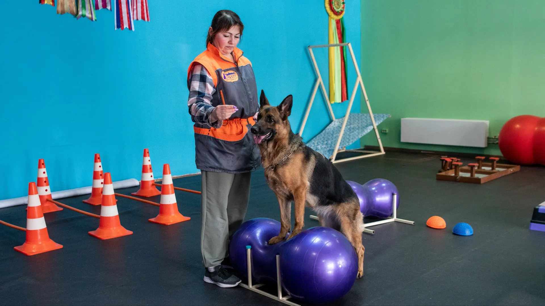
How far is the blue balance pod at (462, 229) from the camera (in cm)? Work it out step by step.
Endpoints: (452, 230), (473, 230)
Real size ≈ 16.0 cm
Size in pixels = 473 - 452 = 21 px
Focal length ≈ 460 px
Depth = focal length × real size / size in pixels = 460 × 16.0 / 21 = 350.5 cm
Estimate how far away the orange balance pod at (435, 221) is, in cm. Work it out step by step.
Endpoints: (426, 221), (446, 224)
Real size ≈ 16.1 cm
Size in pixels = √((446 - 426)² + (224 - 221)²) = 20 px
Depth = focal length × real size / size in pixels = 460 × 16.1 / 20 = 370.3 cm
